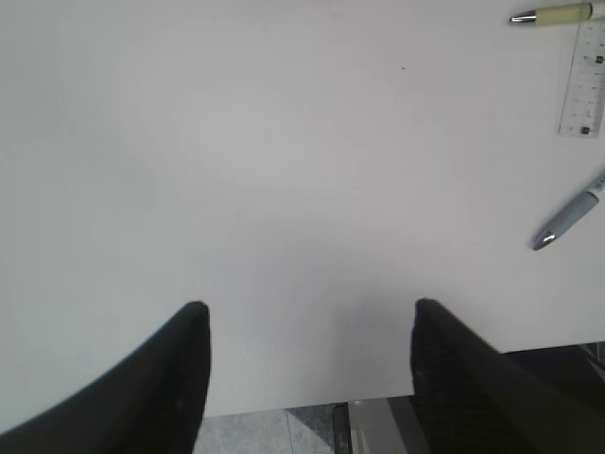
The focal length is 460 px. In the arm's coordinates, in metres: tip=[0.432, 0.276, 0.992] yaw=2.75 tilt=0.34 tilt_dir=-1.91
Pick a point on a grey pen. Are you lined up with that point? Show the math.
Grey pen: pixel (587, 199)
Going straight down, the gripper lands at: (312, 246)
Error right in the picture ≈ 0.196 m
Error up in the picture ≈ 0.037 m
Picture right, in the arm's axes = (cos(yaw), sin(yaw)) = (cos(2.75), sin(2.75)) = (-0.924, 0.382)
Picture up, in the arm's axes = (-sin(yaw), cos(yaw)) = (-0.382, -0.924)
Move = error right × picture right + error up × picture up = 0.196 × (-0.924, 0.382) + 0.037 × (-0.382, -0.924) = (-0.195, 0.041) m
New position = tip + move = (0.432, 0.276) + (-0.195, 0.041) = (0.237, 0.317) m
Distance to move = √((-0.195)² + 0.041²) = 0.199 m
Lined up (within 0.02 m)? 0.199 ≥ 0.02, so no
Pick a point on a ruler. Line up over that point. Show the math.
Ruler: pixel (584, 95)
Going straight down, the gripper lands at: (312, 246)
Error right in the picture ≈ 0.196 m
Error up in the picture ≈ 0.112 m
Picture right, in the arm's axes = (cos(yaw), sin(yaw)) = (cos(2.75), sin(2.75)) = (-0.924, 0.382)
Picture up, in the arm's axes = (-sin(yaw), cos(yaw)) = (-0.382, -0.924)
Move = error right × picture right + error up × picture up = 0.196 × (-0.924, 0.382) + 0.112 × (-0.382, -0.924) = (-0.224, -0.029) m
New position = tip + move = (0.432, 0.276) + (-0.224, -0.029) = (0.208, 0.247) m
Distance to move = √((-0.224)² + (-0.029)²) = 0.226 m
Lined up to begin with (within 0.02 m)? 0.226 ≥ 0.02, so no
